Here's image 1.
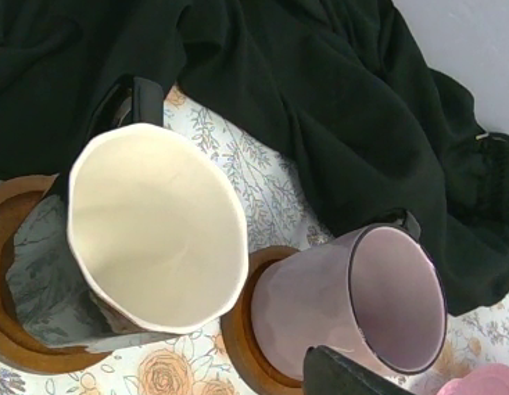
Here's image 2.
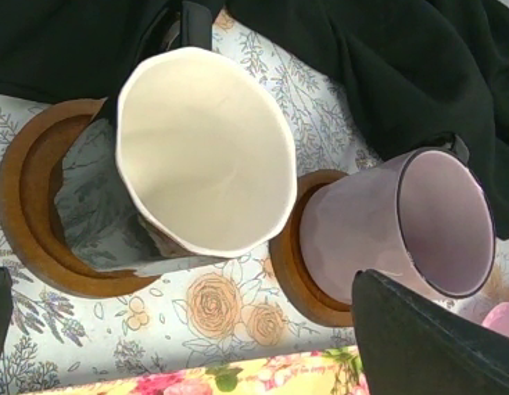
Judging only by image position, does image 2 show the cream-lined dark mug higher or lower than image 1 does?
higher
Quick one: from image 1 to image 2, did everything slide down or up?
up
